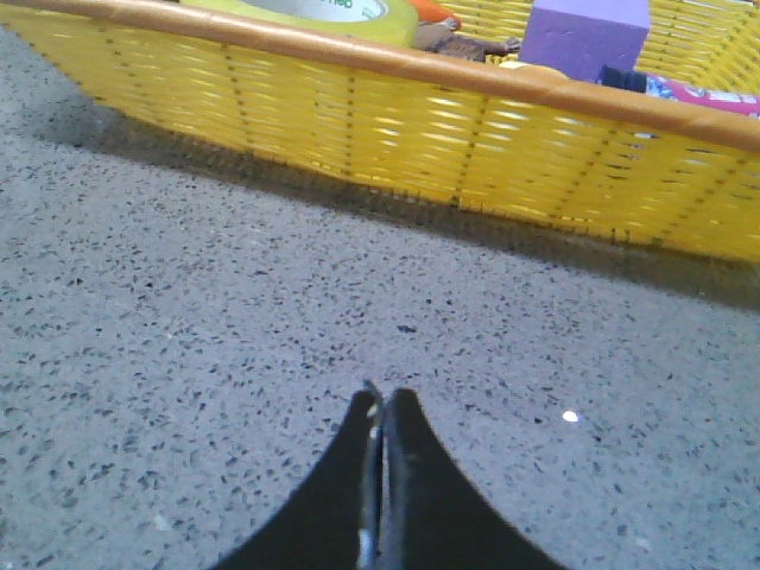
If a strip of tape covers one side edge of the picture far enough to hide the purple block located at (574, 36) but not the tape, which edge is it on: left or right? Right.
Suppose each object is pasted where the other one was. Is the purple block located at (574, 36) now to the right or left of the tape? Left.
